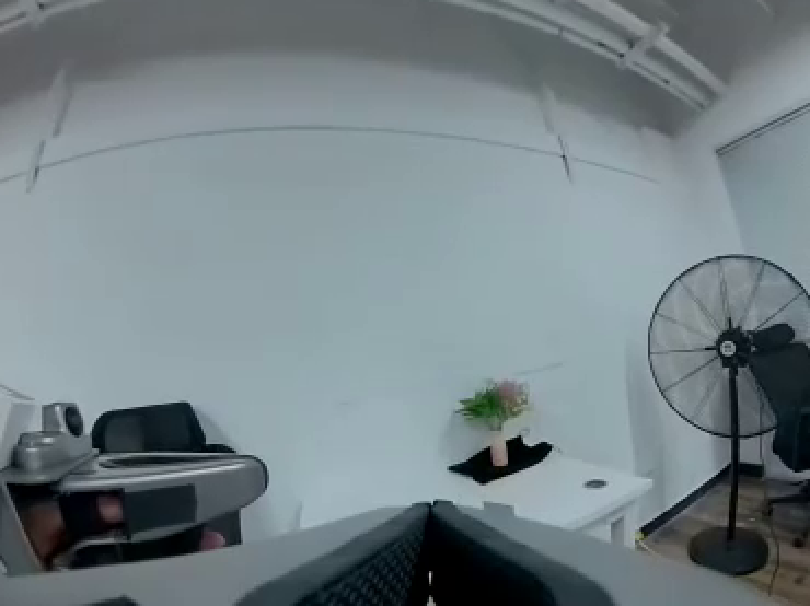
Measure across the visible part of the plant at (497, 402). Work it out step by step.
True size ≈ 22.1 cm
Endpoints: (471, 421), (523, 385)
Apparent size = √((523 − 471)² + (421 − 385)²) = 63 px
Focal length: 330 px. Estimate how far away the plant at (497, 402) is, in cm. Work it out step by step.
Distance from the camera = focal length × true size / apparent size = 330 × 22.1 / 63 = 115.8 cm
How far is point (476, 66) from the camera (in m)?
1.459
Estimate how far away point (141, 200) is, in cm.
88.9
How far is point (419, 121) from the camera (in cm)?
129.4
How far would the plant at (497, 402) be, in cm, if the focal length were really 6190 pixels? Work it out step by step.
Distance from the camera = focal length × true size / apparent size = 6190 × 22.1 / 63 = 2171.4 cm
